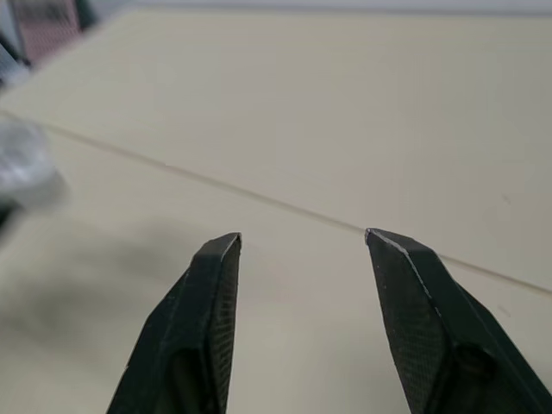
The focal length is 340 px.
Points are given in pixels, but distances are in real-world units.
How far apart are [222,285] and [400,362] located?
4.5 centimetres

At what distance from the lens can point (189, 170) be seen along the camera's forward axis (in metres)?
0.377

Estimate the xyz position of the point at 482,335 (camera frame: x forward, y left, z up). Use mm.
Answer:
(60, -37, -23)

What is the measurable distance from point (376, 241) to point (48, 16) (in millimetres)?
1203

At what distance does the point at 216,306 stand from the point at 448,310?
0.044m

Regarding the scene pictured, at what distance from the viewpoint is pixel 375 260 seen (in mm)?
94

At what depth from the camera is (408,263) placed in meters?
0.073

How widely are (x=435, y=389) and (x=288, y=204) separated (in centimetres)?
25.4

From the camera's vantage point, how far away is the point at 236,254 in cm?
9.3

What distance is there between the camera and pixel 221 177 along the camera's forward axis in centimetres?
35.9

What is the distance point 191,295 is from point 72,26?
3.673ft

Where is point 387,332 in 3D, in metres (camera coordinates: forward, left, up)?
(0.087, -0.028, -0.032)

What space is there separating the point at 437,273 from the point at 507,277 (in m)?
0.207

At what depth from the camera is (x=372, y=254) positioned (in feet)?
0.320

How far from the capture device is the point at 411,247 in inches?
3.05

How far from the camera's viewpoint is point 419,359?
0.223 ft

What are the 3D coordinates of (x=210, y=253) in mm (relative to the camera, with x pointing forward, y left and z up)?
(79, 16, -10)

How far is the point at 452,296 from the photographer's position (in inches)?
2.54
